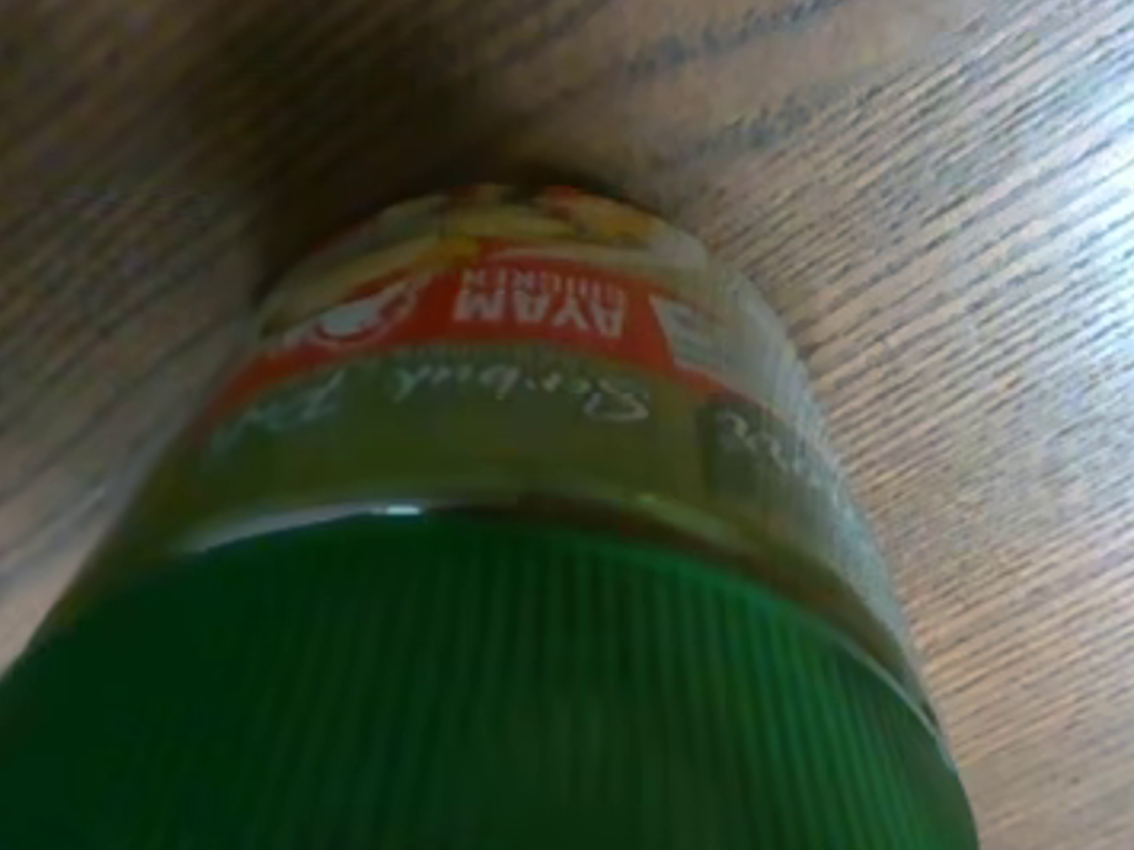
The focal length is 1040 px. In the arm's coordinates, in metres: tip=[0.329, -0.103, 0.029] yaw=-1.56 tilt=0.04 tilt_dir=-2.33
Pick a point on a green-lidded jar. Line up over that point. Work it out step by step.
Green-lidded jar: at (467, 675)
Where the gripper would land: (609, 496)
Gap right in the picture ≈ -0.008 m
Gap up in the picture ≈ 0.039 m (as if seen from straight overhead; perspective puts the point's pixel below the landing spot)
Picture right, in the arm's axes = (cos(yaw), sin(yaw)) = (cos(-1.56), sin(-1.56)) = (0.011, -1.000)
Picture up, in the arm's axes = (-sin(yaw), cos(yaw)) = (1.000, 0.011)
Move = gap right × picture right + gap up × picture up = -0.008 × (0.011, -1.000) + 0.039 × (1.000, 0.011) = (0.039, 0.008) m
Target = tip + move = (0.329, -0.103) + (0.039, 0.008) = (0.368, -0.095) m
Length of the move = √(0.039² + 0.008²) = 0.040 m
Lined up already (within 0.02 m)? 0.040 ≥ 0.02, so no
